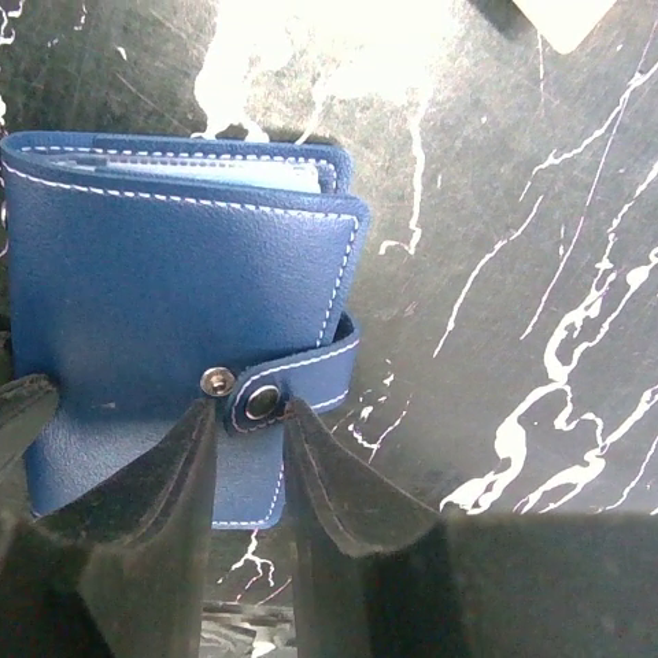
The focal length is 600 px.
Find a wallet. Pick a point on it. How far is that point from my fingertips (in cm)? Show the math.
Where the fingertips would meet: pixel (248, 411), depth: about 14.9 cm
Wallet: pixel (188, 239), depth: about 12.4 cm
Forward = object depth - fingertip depth = 12.4 - 14.9 = -2.5 cm
Right of the fingertips: about -1.2 cm
Down from the fingertips: about -3.9 cm
Distance = sqrt(forward^2 + right^2 + down^2) = sqrt((-2.5)^2 + (-1.2)^2 + (-3.9)^2) = 4.8 cm
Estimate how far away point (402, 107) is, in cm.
13.7
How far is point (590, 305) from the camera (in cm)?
18.6
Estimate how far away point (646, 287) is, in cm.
18.7
